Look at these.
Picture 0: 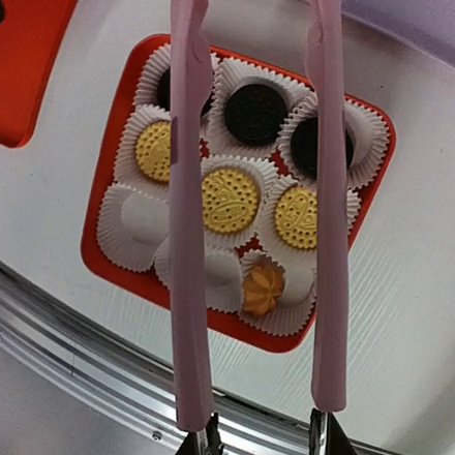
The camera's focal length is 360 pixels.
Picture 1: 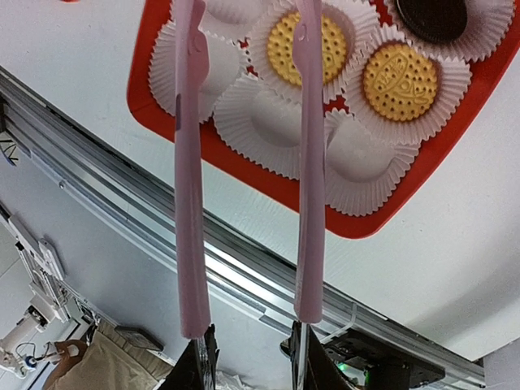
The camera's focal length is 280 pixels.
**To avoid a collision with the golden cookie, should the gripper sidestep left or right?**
Left.

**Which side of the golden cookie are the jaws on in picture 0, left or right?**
Right.

